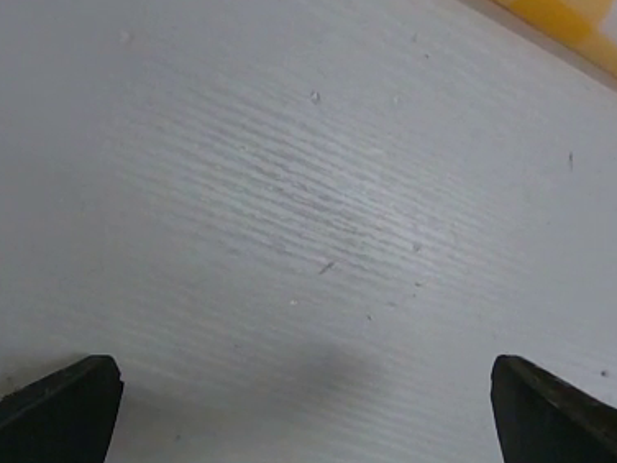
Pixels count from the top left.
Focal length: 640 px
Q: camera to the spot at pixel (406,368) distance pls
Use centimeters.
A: 18.0 cm
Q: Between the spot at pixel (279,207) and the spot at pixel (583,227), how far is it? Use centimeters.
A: 10.4 cm
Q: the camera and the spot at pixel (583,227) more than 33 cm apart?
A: No
